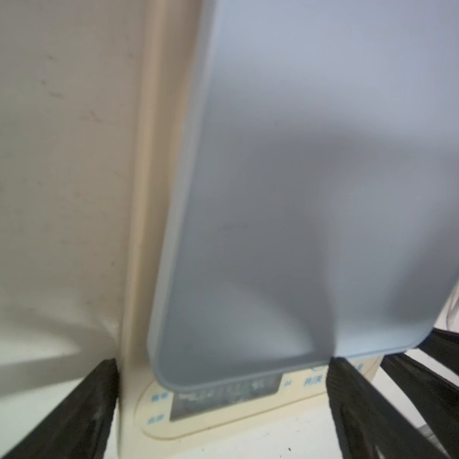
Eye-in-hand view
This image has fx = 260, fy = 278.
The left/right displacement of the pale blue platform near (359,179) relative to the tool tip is 3.8 centimetres right.
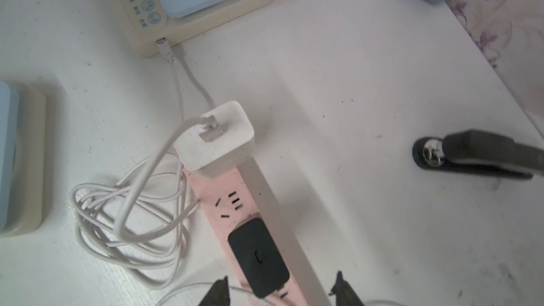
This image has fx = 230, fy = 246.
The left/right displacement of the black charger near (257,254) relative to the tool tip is 1.6 centimetres left.
